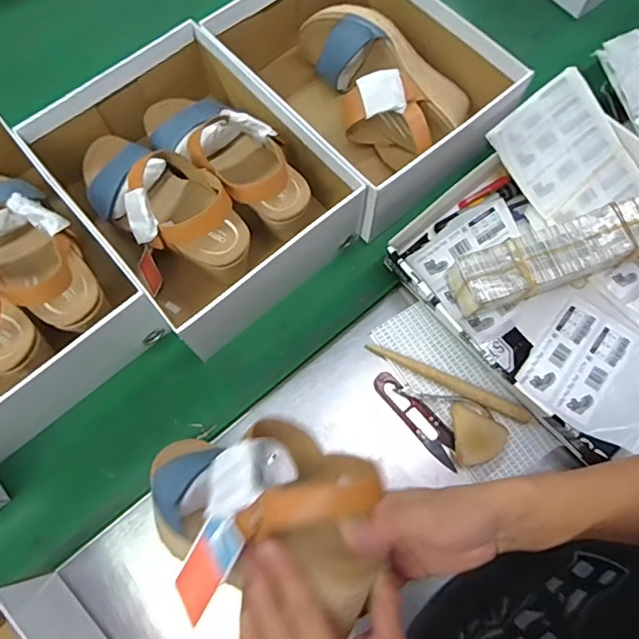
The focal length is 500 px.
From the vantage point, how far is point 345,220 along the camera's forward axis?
0.583 meters

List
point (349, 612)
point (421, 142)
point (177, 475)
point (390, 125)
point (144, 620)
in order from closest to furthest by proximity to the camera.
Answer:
1. point (349, 612)
2. point (177, 475)
3. point (144, 620)
4. point (421, 142)
5. point (390, 125)

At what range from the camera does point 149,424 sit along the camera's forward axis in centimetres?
53.4

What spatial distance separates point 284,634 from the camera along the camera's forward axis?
1.015ft

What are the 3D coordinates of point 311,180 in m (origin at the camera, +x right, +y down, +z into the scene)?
(-0.009, -0.163, 0.587)

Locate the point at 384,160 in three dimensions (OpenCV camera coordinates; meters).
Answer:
(0.080, -0.197, 0.622)

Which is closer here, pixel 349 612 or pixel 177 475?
pixel 349 612

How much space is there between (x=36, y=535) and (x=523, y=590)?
0.441m

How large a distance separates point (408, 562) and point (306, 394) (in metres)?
0.201

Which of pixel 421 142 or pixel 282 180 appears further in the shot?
pixel 421 142

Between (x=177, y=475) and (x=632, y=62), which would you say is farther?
(x=632, y=62)

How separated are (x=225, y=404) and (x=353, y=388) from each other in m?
0.138

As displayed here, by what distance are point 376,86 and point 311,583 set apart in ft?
1.632

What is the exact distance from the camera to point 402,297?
574mm

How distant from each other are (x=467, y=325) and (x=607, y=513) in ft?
0.795

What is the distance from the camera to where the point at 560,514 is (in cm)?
34.7

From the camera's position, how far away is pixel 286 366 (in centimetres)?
56.4

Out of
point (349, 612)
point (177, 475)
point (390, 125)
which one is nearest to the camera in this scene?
point (349, 612)

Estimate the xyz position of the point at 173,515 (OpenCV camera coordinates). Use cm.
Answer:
(-11.3, 15.2, 38.7)

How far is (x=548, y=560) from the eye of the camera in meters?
0.355

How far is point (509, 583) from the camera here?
0.365 meters

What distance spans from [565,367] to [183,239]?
0.417m

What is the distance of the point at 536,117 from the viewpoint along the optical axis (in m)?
0.576
